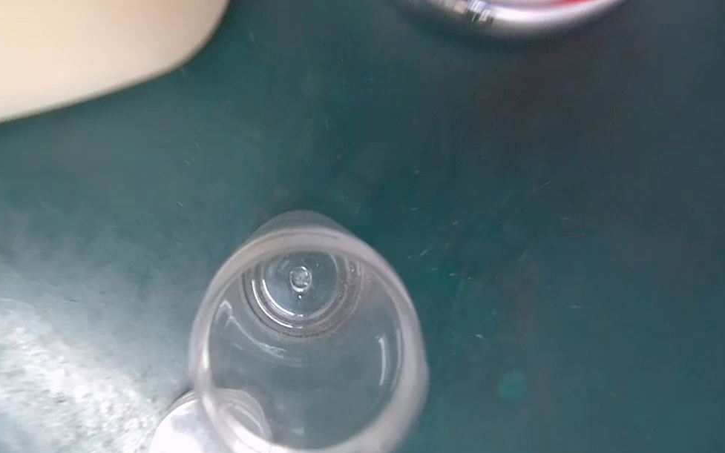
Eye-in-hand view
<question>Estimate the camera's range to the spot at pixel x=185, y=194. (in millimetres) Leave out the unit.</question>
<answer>213</answer>
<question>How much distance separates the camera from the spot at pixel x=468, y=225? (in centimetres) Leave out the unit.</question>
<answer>23.3</answer>
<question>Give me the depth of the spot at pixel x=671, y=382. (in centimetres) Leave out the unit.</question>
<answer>25.0</answer>
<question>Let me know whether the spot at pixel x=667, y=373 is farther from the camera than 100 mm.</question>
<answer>yes</answer>
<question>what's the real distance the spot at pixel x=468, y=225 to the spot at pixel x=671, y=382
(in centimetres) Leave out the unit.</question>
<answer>11.3</answer>
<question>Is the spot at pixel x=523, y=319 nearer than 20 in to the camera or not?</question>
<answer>yes</answer>
